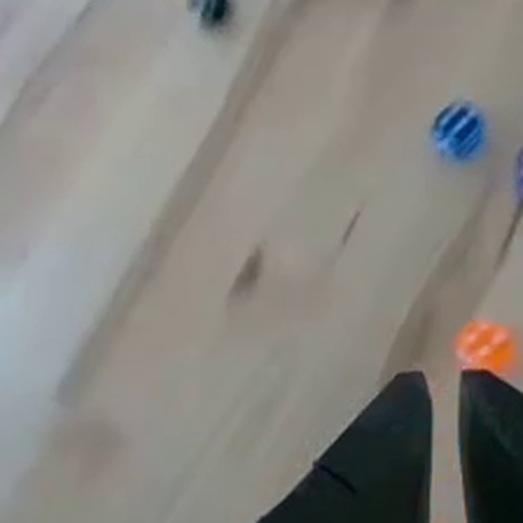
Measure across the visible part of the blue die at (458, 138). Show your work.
Real size ~ 2.1 cm
Endpoints: (458, 101), (458, 159)
Size in the image = 159 - 101 = 58 px
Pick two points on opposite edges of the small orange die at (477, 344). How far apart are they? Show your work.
Real size ~ 1.8 cm
Endpoints: (456, 341), (513, 350)
Size in the image = sqrt((513 - 456)**2 + (350 - 341)**2) = 58 px
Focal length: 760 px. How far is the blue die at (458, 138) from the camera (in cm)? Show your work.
Distance from the camera = focal length * real size / size in the image = 760 * 2.1 / 58 = 27.5 cm
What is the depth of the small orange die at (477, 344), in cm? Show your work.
Distance from the camera = focal length * real size / size in the image = 760 * 1.8 / 58 = 23.6 cm
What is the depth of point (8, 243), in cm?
30.2
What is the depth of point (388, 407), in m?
0.091
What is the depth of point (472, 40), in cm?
30.1
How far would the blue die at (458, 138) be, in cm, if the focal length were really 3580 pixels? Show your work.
Distance from the camera = focal length * real size / size in the image = 3580 * 2.1 / 58 = 129.6 cm
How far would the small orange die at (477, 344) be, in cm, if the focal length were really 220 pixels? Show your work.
Distance from the camera = focal length * real size / size in the image = 220 * 1.8 / 58 = 6.8 cm
